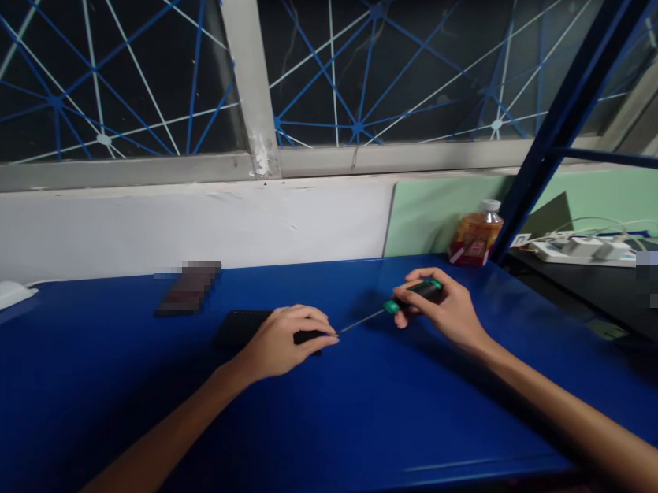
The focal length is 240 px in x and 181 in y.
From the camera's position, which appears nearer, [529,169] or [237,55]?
[237,55]

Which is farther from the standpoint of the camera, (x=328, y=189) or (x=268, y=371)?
(x=328, y=189)

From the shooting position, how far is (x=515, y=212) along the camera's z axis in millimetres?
503

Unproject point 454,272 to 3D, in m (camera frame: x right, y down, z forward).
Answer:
(0.261, 0.068, 0.543)

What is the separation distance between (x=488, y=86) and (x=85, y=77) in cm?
71.1

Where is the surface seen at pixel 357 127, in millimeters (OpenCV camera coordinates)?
(57, -320, 468)

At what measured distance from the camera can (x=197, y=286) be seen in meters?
0.433

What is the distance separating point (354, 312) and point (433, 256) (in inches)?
11.14

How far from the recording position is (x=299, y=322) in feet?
0.990

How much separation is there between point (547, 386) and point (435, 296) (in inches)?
5.17

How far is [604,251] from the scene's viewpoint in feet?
1.732

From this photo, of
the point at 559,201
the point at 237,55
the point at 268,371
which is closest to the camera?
the point at 268,371

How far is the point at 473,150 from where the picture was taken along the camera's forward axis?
54.4cm

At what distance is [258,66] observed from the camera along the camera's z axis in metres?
0.333

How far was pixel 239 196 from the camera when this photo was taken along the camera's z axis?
1.379ft

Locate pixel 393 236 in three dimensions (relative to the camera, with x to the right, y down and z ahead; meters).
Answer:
(0.140, -0.033, 0.547)

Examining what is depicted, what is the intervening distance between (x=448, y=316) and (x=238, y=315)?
298mm

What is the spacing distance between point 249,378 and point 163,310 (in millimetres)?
240

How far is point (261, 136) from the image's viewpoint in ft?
1.343

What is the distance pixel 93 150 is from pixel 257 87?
0.347 m

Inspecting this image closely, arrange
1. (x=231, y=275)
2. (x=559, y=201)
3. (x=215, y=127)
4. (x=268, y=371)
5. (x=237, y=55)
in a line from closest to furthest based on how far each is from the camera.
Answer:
(x=268, y=371), (x=237, y=55), (x=215, y=127), (x=231, y=275), (x=559, y=201)

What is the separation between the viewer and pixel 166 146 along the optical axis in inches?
16.00

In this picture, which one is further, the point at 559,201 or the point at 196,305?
the point at 559,201
